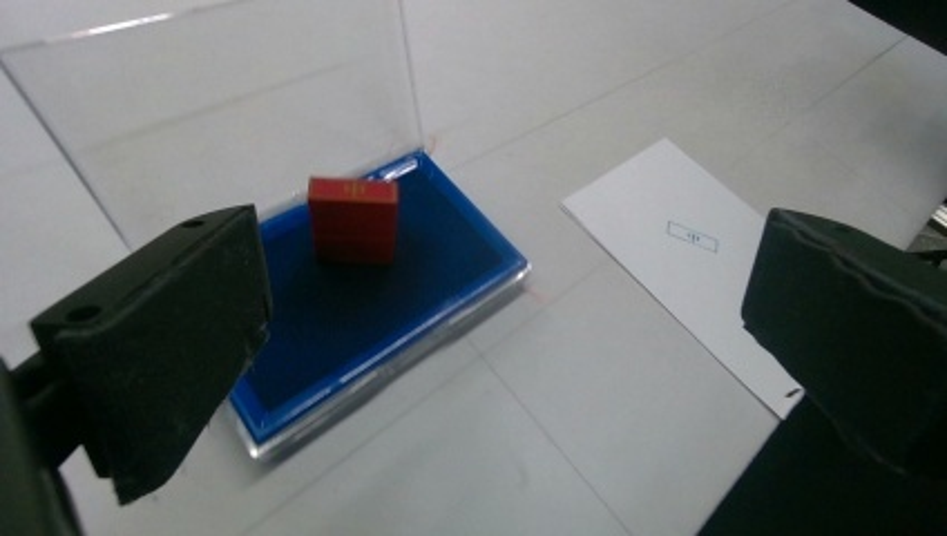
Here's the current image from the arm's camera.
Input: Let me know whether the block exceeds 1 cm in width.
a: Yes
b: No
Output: a
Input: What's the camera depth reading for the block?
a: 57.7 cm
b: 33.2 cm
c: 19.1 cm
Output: c
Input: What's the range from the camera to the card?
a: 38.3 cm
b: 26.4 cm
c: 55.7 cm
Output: b
